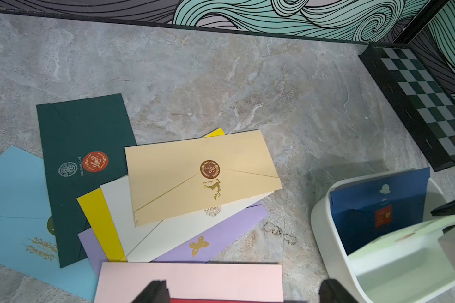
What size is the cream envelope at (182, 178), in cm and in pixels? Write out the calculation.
Real span ≈ 22.0 cm
Edge pixels: (129, 186), (274, 167)
Apparent span = sqrt((274 - 129)^2 + (186 - 167)^2) = 146 px
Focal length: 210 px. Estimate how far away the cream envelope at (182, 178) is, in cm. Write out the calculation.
Depth = focal length * real span / apparent span = 210 * 22.0 / 146 = 31.6 cm
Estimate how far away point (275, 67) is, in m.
0.486
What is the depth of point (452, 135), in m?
0.495
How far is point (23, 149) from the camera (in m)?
0.275
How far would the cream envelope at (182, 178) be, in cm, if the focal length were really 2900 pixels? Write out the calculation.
Depth = focal length * real span / apparent span = 2900 * 22.0 / 146 = 437.0 cm
